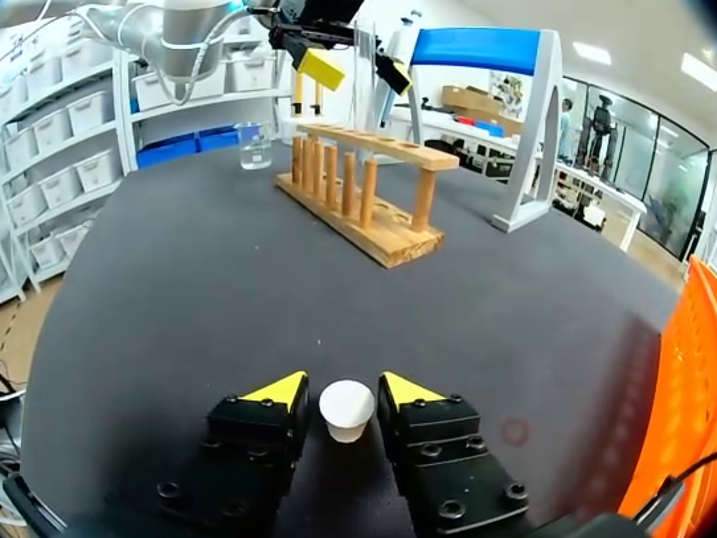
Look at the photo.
spatial distance the surface at 367,444 to the white stopper at 348,407: 2.9 cm.
foreground pick, the surface at 367,444 vs the surface at 334,97: The surface at 367,444.
the white stopper at 348,407 camera distance: 9.6 cm.
viewer distance to the surface at 521,348: 15.3 cm.
